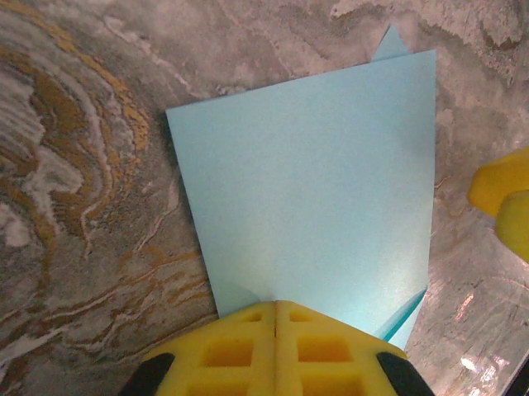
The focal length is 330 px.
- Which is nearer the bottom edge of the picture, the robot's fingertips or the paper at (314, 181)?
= the robot's fingertips
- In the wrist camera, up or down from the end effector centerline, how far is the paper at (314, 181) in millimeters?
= up by 36
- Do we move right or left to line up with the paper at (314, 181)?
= right
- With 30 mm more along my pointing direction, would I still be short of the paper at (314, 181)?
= nope
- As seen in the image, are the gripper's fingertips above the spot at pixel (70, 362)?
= yep
